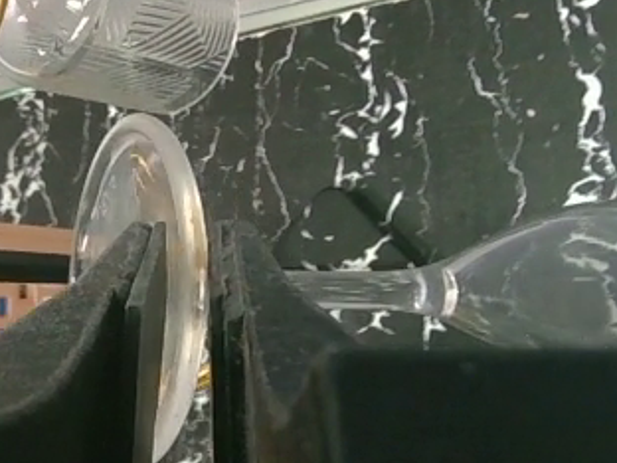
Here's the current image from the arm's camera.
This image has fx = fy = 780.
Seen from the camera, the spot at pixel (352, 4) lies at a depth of 481 millimetres.
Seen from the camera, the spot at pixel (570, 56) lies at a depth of 408 millimetres.
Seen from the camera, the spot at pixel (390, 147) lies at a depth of 461 millimetres.
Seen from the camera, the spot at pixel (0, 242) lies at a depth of 481 millimetres.
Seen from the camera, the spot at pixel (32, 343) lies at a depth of 84 millimetres.
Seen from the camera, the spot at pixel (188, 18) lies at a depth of 264 millimetres.
